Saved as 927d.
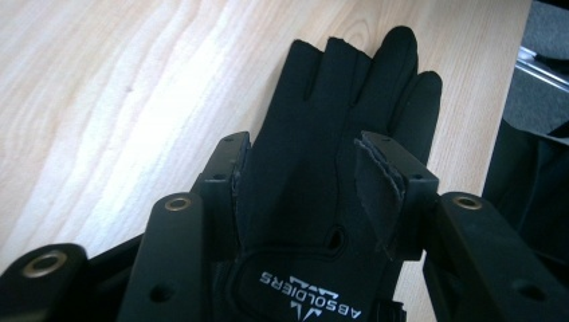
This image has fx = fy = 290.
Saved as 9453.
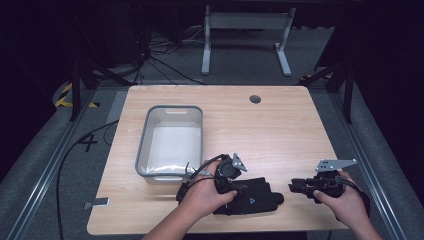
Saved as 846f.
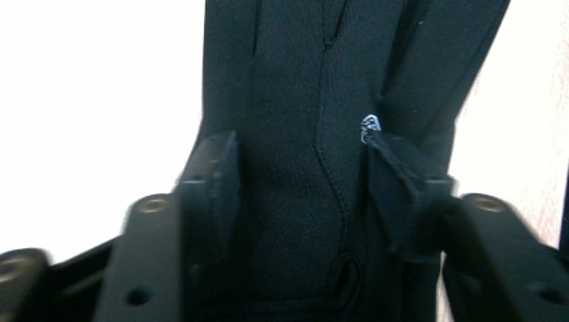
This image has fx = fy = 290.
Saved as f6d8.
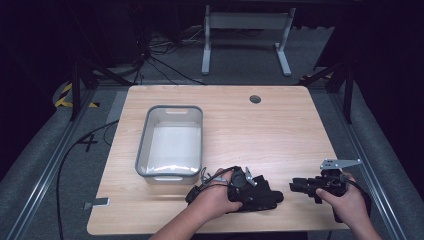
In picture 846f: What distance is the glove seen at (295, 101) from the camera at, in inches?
3.8 inches

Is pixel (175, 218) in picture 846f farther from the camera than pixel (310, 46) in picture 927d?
No

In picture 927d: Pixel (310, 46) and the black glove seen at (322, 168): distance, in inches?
3.0 inches

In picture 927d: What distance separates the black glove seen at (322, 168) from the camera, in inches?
6.3 inches

